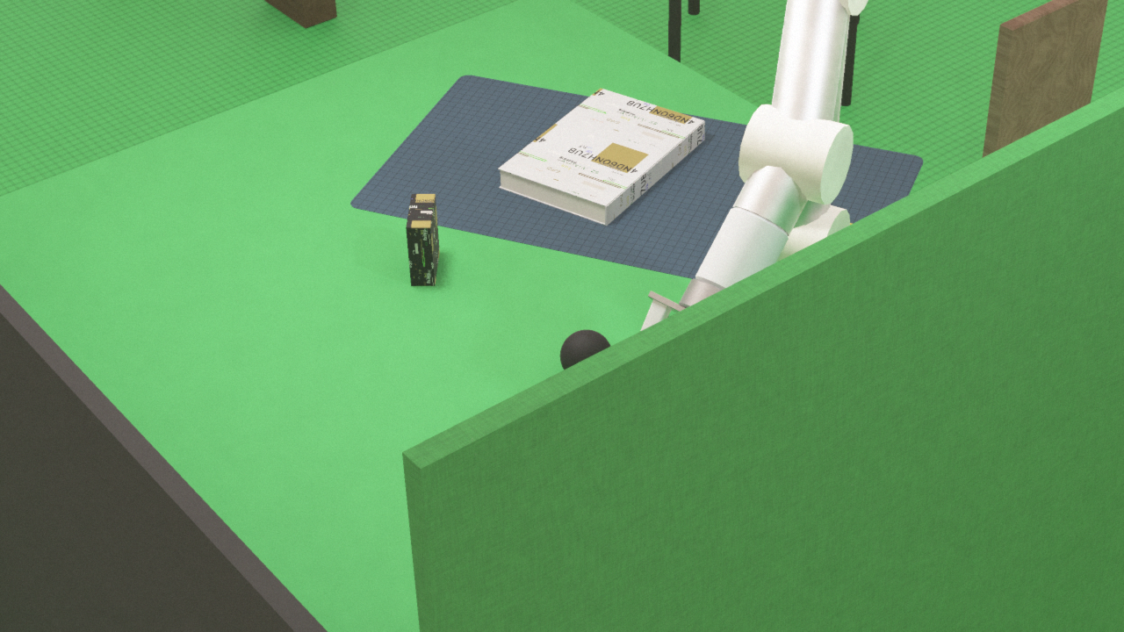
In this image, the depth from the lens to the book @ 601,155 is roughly 2.31m.
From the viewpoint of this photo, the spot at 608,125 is 2.37m away.
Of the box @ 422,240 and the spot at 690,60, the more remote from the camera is the spot at 690,60.
